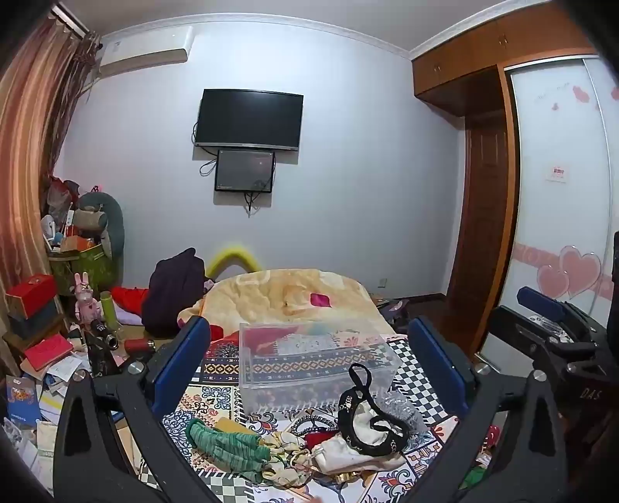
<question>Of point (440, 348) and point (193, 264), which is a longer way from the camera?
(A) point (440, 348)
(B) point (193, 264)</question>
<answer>(B)</answer>
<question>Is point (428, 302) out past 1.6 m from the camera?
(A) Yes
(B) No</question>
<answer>(A)</answer>
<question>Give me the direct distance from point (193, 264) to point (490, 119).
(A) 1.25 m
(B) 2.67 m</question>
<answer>(B)</answer>
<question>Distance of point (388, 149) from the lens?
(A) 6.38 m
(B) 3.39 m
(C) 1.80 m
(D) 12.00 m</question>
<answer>(C)</answer>
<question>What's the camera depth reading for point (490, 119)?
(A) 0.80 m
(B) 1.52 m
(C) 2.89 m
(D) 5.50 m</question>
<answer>(B)</answer>
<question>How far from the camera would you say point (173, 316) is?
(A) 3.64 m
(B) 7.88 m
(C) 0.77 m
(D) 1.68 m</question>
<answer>(C)</answer>
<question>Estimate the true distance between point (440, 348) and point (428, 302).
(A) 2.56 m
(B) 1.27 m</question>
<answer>(A)</answer>
